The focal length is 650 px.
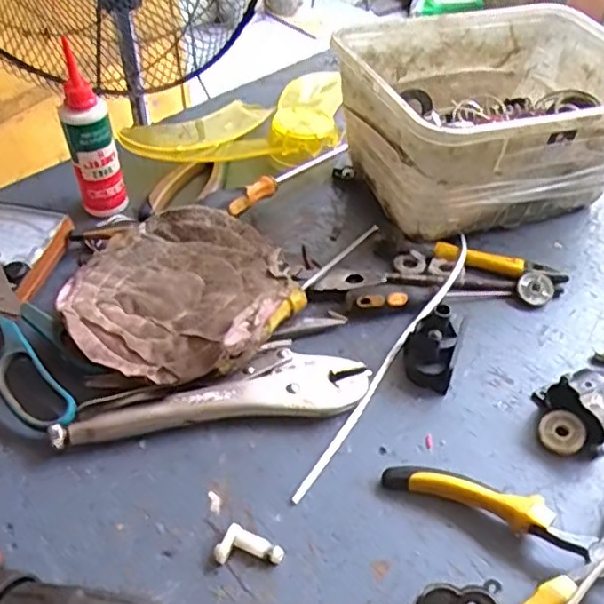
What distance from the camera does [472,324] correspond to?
52.7 cm

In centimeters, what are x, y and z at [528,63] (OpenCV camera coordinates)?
(24.0, -25.2, 68.2)

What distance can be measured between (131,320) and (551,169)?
1.209ft

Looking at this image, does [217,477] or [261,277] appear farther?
[261,277]

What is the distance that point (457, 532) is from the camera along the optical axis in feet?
1.346

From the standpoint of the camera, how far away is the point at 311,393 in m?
0.464

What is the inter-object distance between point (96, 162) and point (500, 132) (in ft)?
1.135

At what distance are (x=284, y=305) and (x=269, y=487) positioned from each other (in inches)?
5.48

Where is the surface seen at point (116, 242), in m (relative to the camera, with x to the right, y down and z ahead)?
(-0.159, -0.052, 0.555)

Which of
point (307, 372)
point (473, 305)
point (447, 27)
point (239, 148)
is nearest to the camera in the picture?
point (307, 372)

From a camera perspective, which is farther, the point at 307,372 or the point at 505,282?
the point at 505,282

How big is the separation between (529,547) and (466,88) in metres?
0.461

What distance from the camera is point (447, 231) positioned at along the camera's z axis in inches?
22.41

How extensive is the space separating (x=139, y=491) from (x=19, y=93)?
1.018m

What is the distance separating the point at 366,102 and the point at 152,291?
0.243 m

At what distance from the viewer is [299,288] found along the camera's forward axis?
51.7cm

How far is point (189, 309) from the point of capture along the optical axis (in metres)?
0.492

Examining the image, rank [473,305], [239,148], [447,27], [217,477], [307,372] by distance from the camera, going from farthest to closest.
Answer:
1. [239,148]
2. [447,27]
3. [473,305]
4. [307,372]
5. [217,477]

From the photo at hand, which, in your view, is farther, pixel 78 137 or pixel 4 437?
pixel 78 137

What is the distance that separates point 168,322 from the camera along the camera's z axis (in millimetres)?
482

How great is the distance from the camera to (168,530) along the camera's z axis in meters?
0.407

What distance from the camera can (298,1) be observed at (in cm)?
252.9

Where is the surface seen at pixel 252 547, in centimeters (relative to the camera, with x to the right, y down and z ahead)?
(-3.0, 14.8, 39.0)
